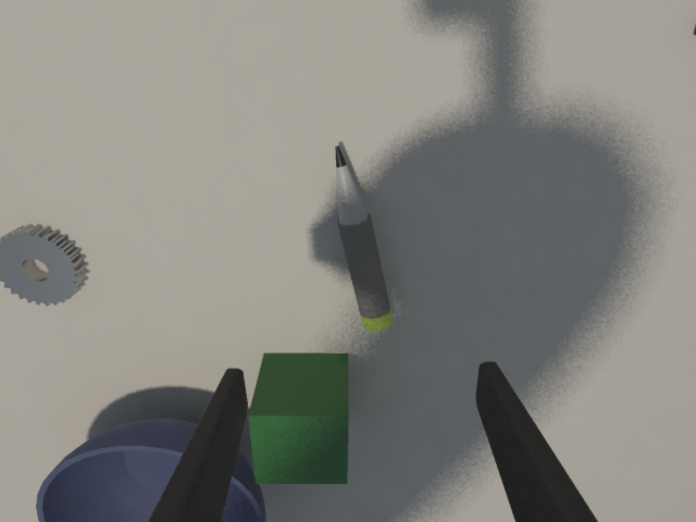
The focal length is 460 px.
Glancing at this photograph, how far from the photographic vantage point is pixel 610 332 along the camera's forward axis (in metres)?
0.232

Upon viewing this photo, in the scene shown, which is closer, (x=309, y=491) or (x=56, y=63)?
(x=56, y=63)

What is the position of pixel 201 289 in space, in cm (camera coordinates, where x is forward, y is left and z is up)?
(21.8, 7.0, -1.4)

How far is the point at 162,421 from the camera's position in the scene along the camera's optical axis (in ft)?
0.750

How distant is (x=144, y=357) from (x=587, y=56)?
0.243 m

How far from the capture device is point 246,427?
0.259 metres

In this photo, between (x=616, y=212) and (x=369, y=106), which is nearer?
(x=369, y=106)

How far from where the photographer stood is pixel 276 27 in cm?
16.9

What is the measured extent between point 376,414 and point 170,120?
0.183 meters

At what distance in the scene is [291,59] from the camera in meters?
0.174

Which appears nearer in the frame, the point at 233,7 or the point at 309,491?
the point at 233,7

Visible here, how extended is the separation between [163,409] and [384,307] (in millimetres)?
140

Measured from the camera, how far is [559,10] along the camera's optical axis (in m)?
0.167

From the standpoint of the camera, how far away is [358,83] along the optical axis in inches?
7.00

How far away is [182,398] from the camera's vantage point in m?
0.249

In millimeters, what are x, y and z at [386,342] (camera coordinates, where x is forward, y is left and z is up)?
(233, -20, -41)

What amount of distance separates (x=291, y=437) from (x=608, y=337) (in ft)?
0.544
